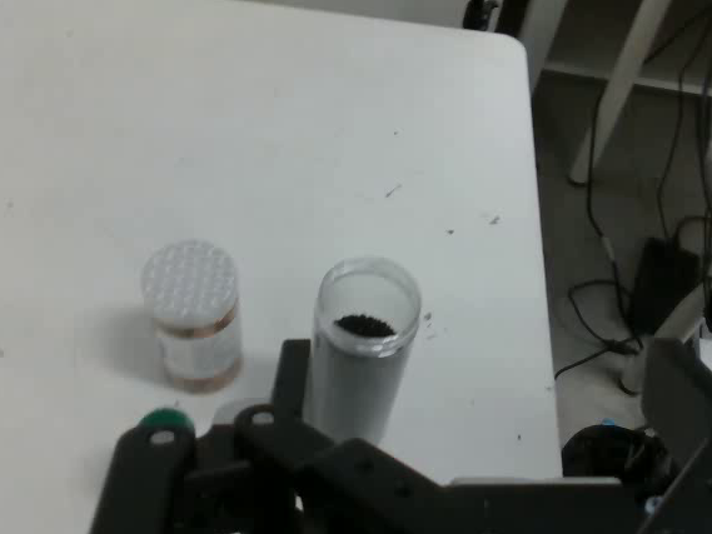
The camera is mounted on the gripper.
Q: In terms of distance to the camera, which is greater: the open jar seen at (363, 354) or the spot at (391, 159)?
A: spot at (391, 159)
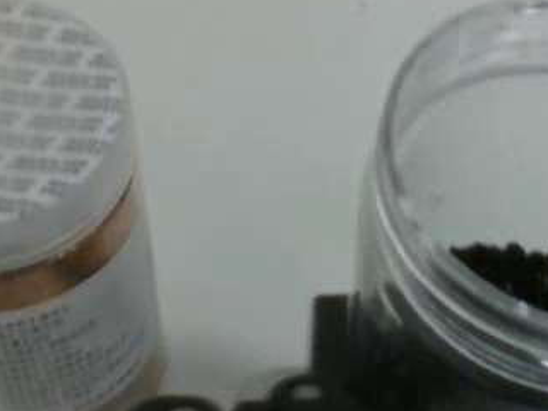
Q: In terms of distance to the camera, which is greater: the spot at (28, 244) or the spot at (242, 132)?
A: spot at (242, 132)
